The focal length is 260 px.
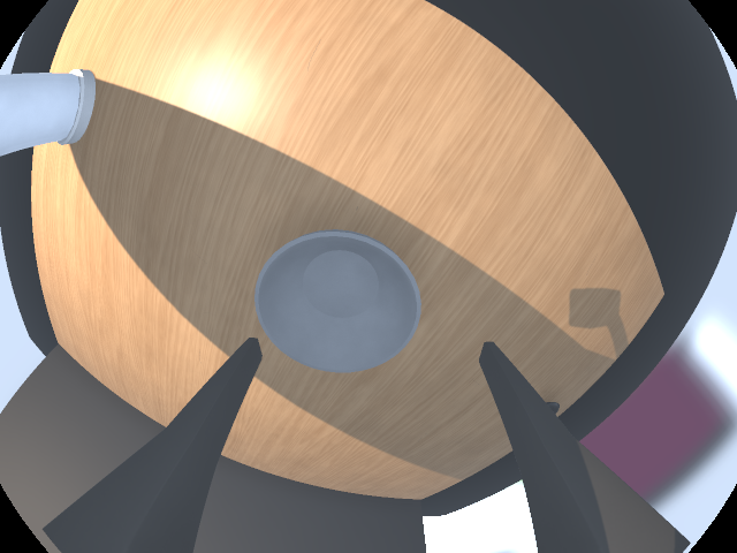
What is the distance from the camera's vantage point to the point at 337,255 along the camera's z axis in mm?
204

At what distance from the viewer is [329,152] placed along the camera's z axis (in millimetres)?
174

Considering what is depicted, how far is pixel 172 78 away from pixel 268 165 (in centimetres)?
13.1

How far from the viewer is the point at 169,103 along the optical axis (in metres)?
0.143

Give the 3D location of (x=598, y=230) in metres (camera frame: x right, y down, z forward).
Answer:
(0.240, -0.048, 0.199)

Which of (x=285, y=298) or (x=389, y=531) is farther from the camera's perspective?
(x=389, y=531)

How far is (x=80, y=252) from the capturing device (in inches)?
7.72

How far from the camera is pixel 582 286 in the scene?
0.228m

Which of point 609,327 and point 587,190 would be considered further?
point 609,327

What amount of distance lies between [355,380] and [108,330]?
0.378 meters

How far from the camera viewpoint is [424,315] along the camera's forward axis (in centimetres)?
23.7

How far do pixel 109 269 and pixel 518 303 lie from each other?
466mm

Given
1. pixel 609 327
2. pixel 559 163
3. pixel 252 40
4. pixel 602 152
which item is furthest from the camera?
pixel 602 152

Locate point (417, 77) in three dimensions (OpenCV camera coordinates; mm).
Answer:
(35, -142, 148)

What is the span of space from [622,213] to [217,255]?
1.374ft

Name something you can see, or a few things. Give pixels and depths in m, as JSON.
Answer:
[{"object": "bowl", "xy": [337, 301], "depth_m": 0.224}]

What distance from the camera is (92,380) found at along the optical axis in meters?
0.318

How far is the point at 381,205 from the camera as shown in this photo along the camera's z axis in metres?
0.192
